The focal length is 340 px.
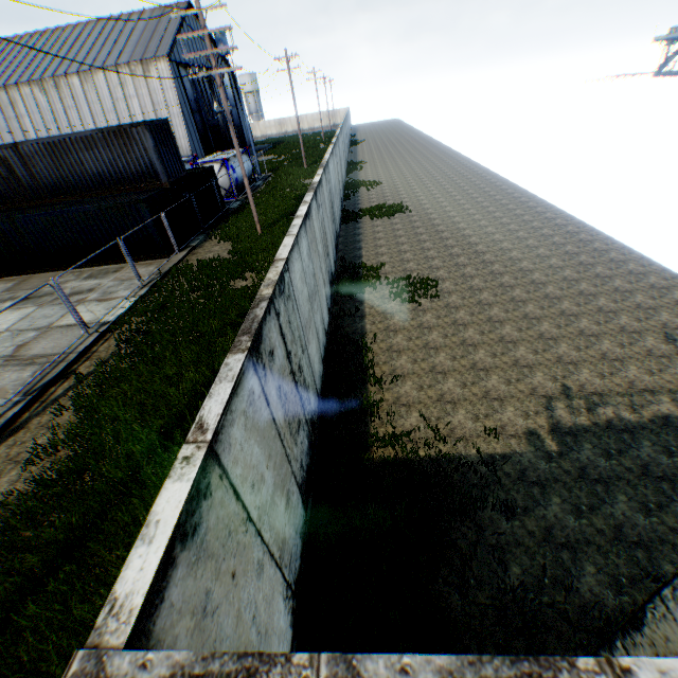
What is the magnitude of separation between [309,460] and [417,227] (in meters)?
14.3

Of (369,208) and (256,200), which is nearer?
(369,208)

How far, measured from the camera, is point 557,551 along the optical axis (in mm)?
5027

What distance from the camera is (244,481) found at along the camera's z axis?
325 cm

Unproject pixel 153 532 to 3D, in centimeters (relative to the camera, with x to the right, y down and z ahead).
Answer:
(-117, 122, 213)

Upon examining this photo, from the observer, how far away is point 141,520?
615 cm

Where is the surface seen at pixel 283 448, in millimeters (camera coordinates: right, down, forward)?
(-753, 1485, 4590)

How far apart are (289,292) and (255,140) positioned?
87291 millimetres

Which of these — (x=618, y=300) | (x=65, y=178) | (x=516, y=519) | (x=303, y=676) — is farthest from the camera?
(x=65, y=178)

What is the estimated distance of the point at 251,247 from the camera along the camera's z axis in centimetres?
1747

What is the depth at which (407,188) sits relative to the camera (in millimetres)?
24109

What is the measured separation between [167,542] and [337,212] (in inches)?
659

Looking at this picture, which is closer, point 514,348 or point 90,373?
point 514,348

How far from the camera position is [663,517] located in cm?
520

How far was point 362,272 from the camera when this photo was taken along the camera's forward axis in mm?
13250

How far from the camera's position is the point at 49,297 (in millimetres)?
15648

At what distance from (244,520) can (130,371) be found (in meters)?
8.19

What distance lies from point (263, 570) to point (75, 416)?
816 centimetres

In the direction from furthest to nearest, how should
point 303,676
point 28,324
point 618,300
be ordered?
1. point 28,324
2. point 618,300
3. point 303,676

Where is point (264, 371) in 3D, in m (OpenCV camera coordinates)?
(-0.90, 0.39, 4.09)

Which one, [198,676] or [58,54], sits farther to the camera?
[58,54]

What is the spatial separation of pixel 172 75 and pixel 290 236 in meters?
41.8

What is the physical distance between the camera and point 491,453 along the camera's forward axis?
645cm
